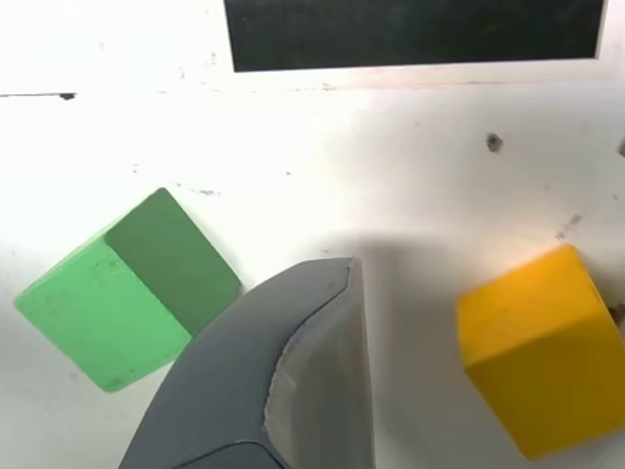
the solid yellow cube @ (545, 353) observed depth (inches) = 5.7
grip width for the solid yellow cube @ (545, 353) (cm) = 3.8
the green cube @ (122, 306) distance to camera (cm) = 15.4
